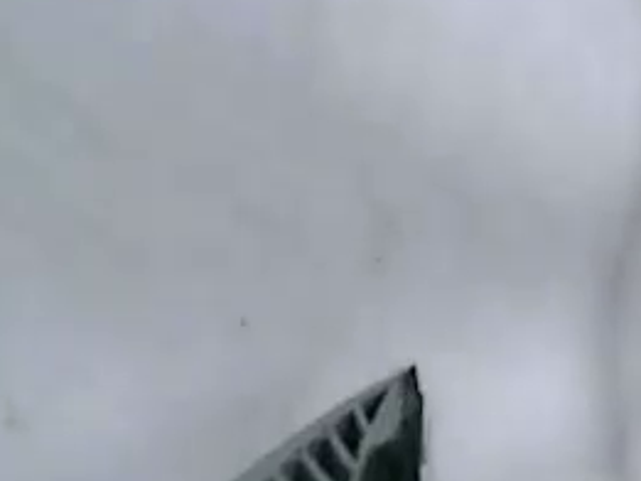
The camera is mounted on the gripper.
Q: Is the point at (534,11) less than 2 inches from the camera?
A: Nope
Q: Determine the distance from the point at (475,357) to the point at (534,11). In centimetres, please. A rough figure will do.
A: Approx. 4 centimetres
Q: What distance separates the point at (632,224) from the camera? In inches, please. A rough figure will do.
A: Approx. 5 inches
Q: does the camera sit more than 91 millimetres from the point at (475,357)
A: Yep
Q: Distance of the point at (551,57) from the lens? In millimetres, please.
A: Approx. 135 millimetres
